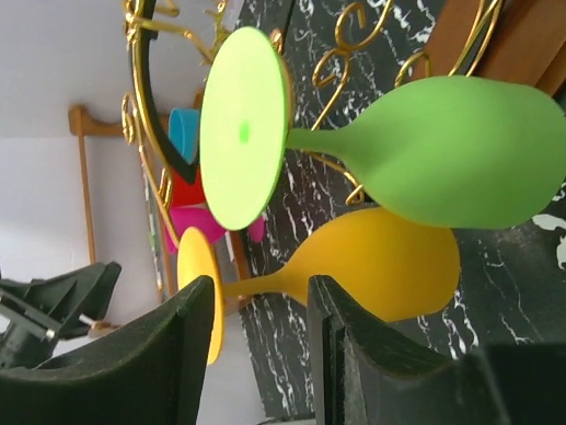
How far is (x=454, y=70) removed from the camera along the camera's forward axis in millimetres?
361

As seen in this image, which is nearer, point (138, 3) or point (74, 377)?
point (74, 377)

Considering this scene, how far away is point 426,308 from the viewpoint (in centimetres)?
27.9

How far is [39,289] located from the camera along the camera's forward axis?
480 mm

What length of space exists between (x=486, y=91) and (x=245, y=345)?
34.51 inches

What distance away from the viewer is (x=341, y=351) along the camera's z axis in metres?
0.094

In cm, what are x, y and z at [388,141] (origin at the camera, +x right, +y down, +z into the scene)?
(4.6, -3.1, 18.9)

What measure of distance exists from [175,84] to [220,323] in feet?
2.805

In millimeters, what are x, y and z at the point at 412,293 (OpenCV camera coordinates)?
(80, 50, 264)

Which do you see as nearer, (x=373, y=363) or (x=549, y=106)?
(x=373, y=363)

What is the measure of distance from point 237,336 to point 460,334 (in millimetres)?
650

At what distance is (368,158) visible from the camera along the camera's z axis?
0.635 ft

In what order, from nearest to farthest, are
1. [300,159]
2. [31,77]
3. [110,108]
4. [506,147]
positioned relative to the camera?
[506,147] < [300,159] < [31,77] < [110,108]

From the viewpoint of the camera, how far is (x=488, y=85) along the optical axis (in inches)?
7.85

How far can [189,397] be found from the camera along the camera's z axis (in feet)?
0.374

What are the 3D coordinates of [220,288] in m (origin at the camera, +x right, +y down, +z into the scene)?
(-0.030, 0.037, 0.207)

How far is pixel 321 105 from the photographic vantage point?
23.35 inches

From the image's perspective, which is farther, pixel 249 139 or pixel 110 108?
pixel 110 108

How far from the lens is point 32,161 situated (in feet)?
3.192

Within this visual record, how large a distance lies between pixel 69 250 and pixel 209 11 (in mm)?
567

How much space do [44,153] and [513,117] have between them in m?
1.032

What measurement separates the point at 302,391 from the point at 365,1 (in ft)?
1.920

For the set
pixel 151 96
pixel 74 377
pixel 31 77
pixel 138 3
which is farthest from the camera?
pixel 31 77
